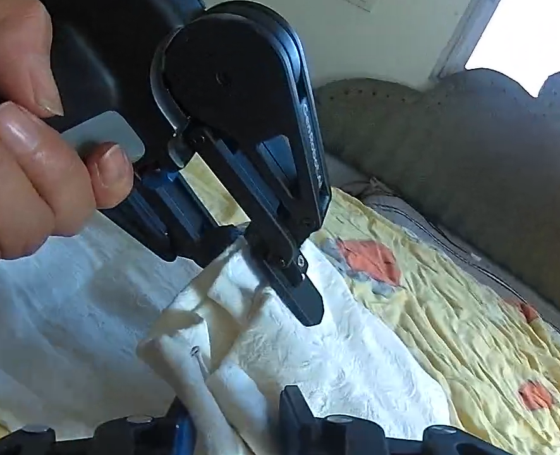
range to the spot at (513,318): 29.3 inches
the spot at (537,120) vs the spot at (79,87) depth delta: 49.7 inches
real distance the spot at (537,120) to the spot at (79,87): 63.0 inches
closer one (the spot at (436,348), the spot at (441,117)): the spot at (436,348)
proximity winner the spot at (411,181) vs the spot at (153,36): the spot at (153,36)
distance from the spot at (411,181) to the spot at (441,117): 9.2 inches
